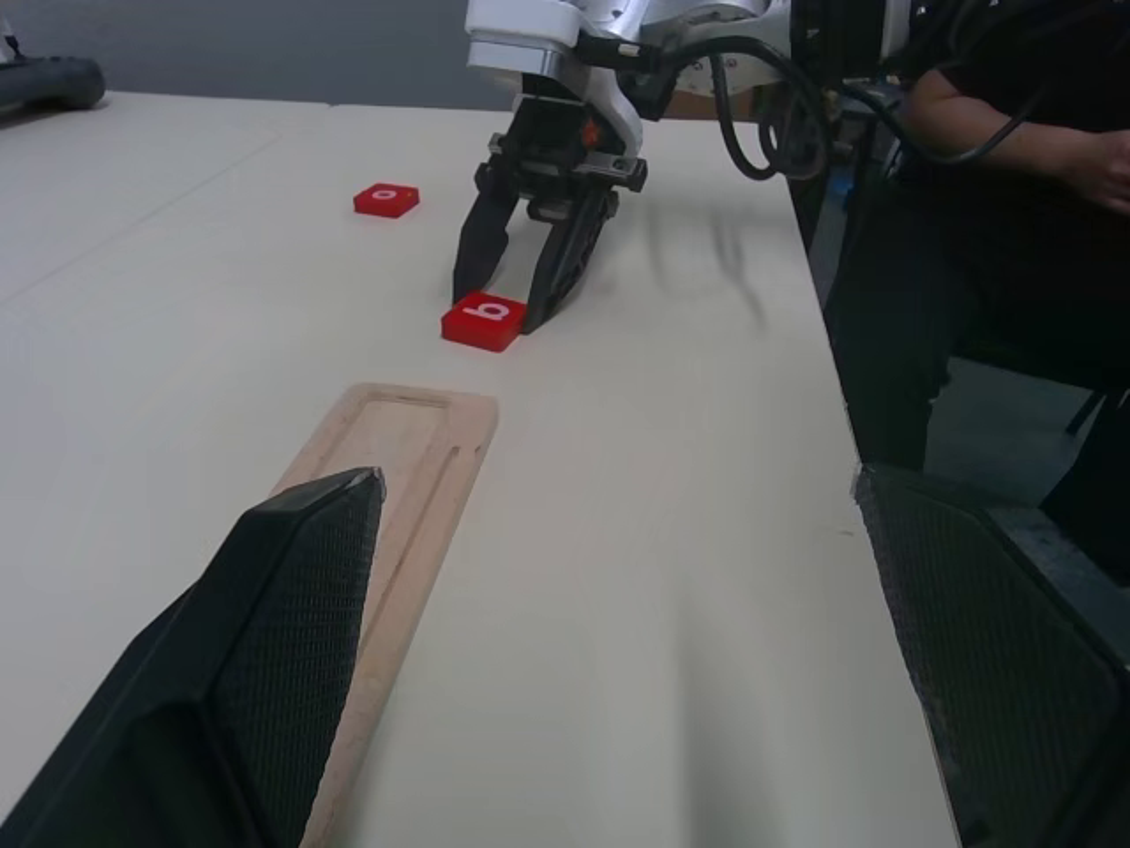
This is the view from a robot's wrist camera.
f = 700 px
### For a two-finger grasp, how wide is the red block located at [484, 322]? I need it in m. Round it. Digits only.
0.03

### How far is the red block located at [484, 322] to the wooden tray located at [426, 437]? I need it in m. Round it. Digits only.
0.07

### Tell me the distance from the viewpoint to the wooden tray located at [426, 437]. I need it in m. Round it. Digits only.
0.25

